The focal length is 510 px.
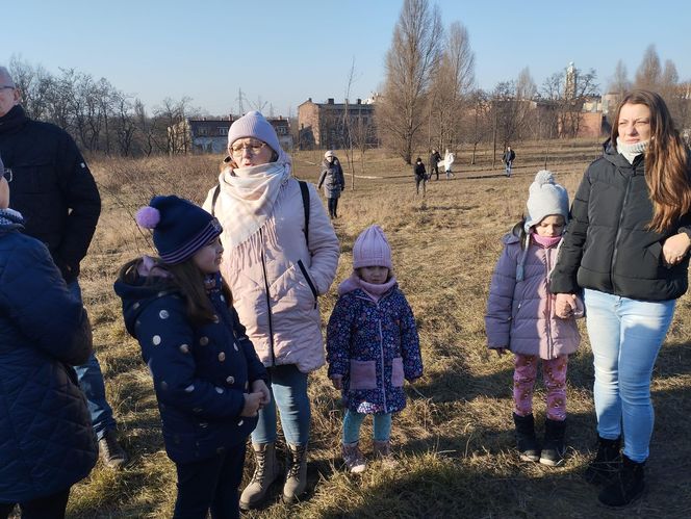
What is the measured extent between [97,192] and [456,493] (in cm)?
249

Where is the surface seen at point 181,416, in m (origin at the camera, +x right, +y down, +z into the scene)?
(-0.57, 0.55, 1.79)

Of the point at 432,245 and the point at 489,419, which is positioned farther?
the point at 432,245

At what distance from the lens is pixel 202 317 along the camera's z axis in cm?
172

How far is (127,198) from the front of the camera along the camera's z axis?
12836 mm

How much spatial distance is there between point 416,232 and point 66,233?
7970mm

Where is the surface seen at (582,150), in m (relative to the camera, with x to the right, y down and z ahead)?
(18.66, -8.61, 40.19)

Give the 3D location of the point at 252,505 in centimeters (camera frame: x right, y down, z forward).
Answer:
(-46, 123, 254)

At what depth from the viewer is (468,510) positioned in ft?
8.07

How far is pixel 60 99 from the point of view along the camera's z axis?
5219cm

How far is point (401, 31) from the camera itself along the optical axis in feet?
124

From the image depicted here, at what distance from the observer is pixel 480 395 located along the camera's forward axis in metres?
3.61

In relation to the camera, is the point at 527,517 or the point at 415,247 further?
the point at 415,247

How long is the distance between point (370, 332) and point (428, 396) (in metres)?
1.27

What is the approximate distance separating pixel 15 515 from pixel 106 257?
6871 mm

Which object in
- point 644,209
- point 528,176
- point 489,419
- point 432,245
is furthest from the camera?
point 528,176

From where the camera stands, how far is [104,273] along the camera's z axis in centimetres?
766

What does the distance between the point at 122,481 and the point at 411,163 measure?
3597 cm

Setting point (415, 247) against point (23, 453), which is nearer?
point (23, 453)

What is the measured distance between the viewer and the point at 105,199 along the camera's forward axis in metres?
17.4

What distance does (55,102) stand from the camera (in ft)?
169

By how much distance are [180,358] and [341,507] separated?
128cm

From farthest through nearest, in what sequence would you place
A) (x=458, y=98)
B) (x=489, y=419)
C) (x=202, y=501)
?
(x=458, y=98), (x=489, y=419), (x=202, y=501)
